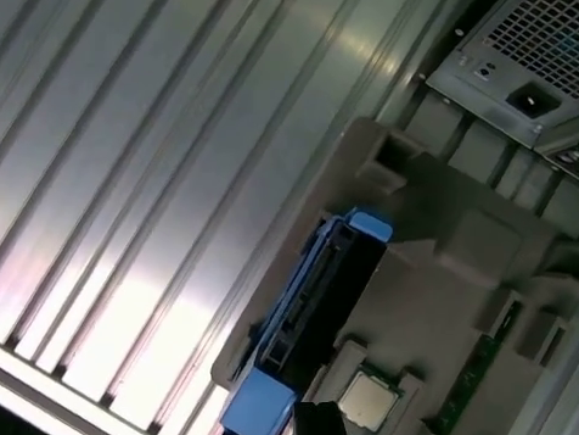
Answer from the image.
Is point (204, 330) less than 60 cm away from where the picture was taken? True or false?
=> true
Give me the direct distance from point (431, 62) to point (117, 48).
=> Somewhere around 22.3 cm.
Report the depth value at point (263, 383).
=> It's 18.6 cm away.
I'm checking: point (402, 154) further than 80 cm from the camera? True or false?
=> false
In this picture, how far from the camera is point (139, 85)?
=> 35.2 cm, roughly.
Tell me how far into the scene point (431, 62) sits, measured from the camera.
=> Estimated at 32.2 cm.
